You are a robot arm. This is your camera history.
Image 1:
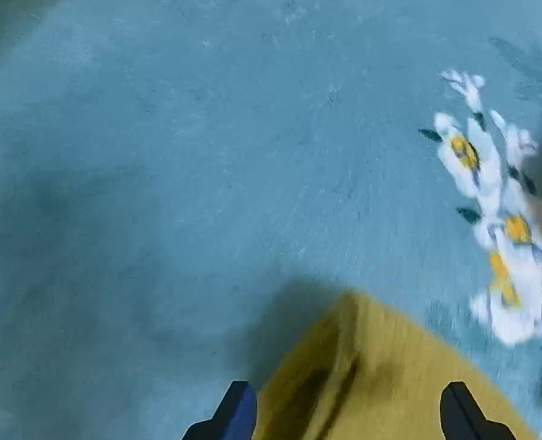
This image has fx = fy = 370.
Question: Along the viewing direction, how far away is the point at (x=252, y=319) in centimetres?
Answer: 17.5 cm, roughly.

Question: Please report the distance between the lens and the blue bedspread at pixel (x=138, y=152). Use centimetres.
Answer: It's roughly 17.3 cm from the lens.

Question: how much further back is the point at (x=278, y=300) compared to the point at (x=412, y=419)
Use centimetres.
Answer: Approximately 3.7 cm.

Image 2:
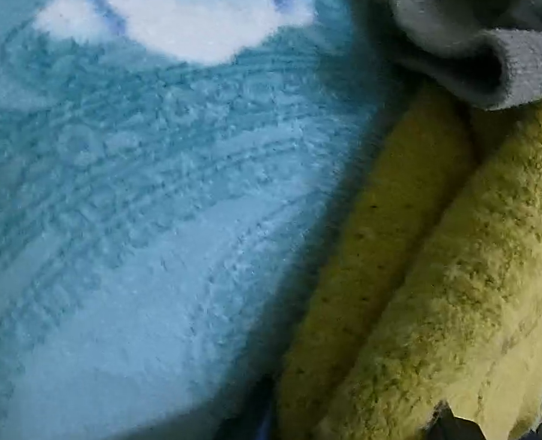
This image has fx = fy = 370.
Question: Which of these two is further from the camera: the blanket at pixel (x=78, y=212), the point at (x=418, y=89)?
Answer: The point at (x=418, y=89), I'd say.

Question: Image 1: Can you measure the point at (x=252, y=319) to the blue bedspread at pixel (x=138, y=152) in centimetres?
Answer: roughly 10.1 cm

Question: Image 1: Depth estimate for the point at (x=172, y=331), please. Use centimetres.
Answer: 16.9 cm.

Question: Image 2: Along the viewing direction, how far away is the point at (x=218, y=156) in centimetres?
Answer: 20.5 cm.

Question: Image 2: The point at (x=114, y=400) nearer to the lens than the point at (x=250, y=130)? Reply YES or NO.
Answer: YES.

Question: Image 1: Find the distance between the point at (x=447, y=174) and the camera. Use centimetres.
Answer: Roughly 20.0 cm.

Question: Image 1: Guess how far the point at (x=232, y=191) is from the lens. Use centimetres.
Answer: Looks like 17.9 cm.

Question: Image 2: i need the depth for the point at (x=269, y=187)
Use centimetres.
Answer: Somewhere near 22.5 cm.

